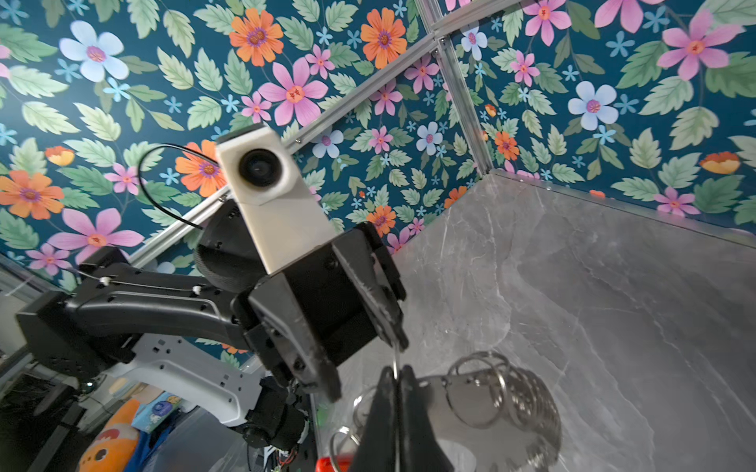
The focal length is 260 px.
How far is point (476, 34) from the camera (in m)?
0.60
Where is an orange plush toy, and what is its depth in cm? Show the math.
Position in the image: (108, 454)
Opposite edges: (101, 431), (132, 454)
Apparent span = sqrt((132 - 101)**2 + (454 - 431)**2) = 39 px
Physical span ~ 10.3 cm
Depth = focal length * physical span / apparent span = 260 * 10.3 / 39 = 68.7 cm
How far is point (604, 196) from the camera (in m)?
0.57
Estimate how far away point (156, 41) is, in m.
0.50
